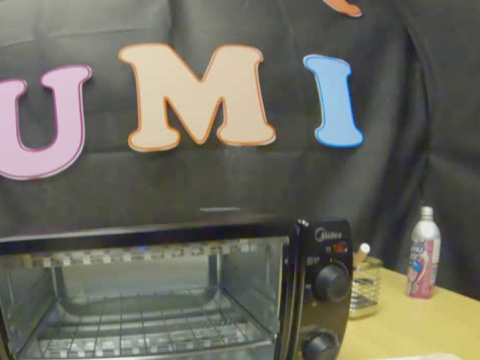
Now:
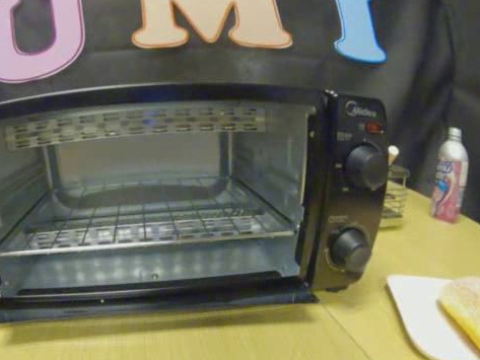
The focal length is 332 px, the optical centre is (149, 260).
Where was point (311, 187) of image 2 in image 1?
[285, 304]
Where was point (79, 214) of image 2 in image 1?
[84, 321]
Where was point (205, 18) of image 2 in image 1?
[195, 117]
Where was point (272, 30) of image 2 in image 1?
[257, 126]
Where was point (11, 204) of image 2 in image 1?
[28, 316]
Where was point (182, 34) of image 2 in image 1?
[174, 136]
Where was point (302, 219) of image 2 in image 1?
[279, 330]
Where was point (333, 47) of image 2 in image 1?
[313, 136]
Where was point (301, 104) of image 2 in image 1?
[277, 236]
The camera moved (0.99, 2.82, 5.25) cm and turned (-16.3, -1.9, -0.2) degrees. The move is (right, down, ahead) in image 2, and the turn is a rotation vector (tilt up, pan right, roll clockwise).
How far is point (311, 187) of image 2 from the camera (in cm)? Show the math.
Same point in image 1: (285, 304)
Lens distortion: too large to triangulate
Estimated depth ≈ 22.4 cm
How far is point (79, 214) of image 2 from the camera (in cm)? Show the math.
Same point in image 1: (84, 321)
Lens distortion: too large to triangulate
Estimated depth ≈ 38.3 cm
